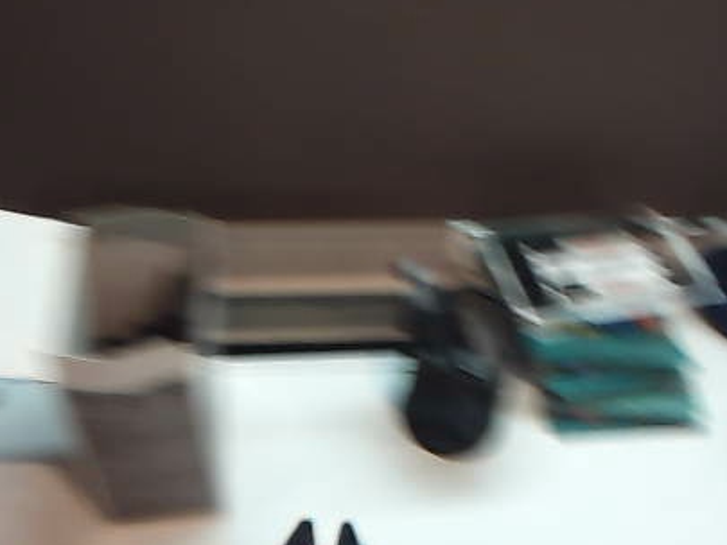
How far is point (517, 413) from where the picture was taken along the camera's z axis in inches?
26.14

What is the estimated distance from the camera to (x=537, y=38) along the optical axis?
2.060 ft

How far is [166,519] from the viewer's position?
583mm

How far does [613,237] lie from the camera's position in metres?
0.709

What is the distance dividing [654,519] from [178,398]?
0.363m

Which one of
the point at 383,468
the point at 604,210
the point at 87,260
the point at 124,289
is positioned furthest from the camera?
the point at 604,210

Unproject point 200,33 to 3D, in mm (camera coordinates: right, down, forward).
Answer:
(-120, -177, 600)

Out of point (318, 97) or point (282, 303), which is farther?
point (282, 303)

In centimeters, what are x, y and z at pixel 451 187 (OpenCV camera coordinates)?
(8.0, -7.8, 73.6)

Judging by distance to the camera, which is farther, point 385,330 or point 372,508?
point 385,330

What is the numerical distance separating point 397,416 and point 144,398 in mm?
239

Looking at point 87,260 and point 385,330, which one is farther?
point 385,330

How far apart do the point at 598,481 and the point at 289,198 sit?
34.9cm

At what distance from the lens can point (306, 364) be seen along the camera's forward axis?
0.682m

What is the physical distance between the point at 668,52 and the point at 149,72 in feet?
1.357

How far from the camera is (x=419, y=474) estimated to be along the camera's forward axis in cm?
62.0

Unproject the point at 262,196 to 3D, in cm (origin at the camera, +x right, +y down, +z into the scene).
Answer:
(-8.9, -6.8, 72.5)

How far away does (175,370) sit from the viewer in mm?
460

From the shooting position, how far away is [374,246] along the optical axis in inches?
29.44

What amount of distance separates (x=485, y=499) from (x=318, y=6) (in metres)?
0.384

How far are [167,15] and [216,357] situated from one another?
0.900ft

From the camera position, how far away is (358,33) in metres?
0.610

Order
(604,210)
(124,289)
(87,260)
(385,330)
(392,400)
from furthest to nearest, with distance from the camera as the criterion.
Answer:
(604,210) → (385,330) → (392,400) → (124,289) → (87,260)
